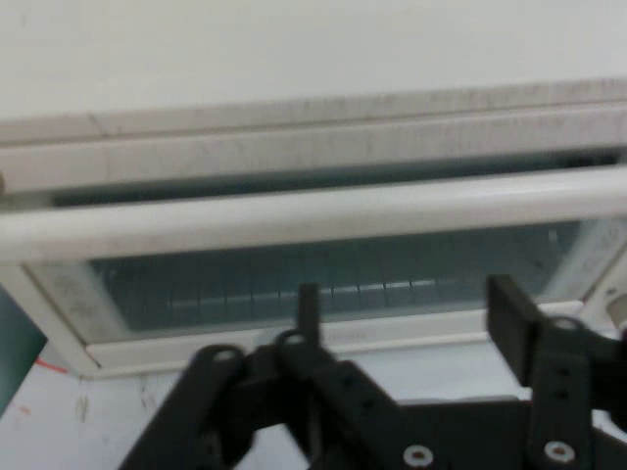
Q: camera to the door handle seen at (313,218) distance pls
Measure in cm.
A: 27.7 cm
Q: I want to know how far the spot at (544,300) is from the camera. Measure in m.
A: 0.473 m
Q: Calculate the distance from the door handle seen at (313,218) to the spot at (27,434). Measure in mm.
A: 373 mm
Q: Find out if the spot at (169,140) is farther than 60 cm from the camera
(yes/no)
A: no
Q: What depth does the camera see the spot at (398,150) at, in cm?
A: 30.4 cm
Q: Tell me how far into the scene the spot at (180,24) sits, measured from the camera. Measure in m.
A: 0.301 m
